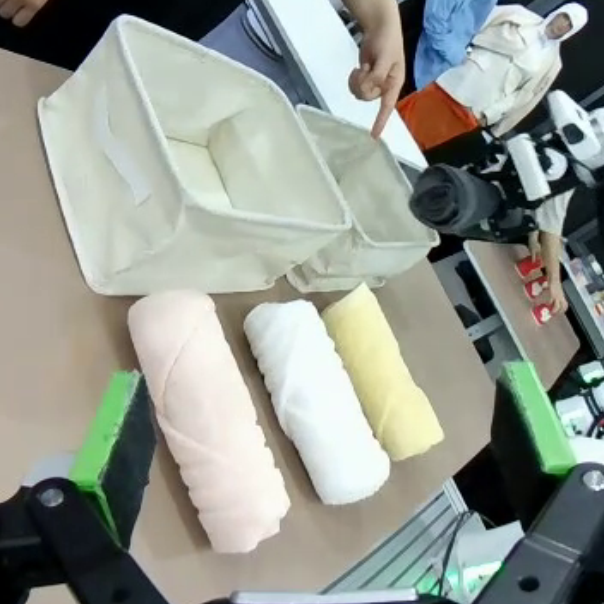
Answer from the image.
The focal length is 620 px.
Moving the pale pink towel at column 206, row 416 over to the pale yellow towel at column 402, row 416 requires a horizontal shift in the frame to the right.
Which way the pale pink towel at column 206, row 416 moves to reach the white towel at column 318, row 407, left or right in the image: right.
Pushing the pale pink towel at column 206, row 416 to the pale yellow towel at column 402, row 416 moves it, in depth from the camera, farther
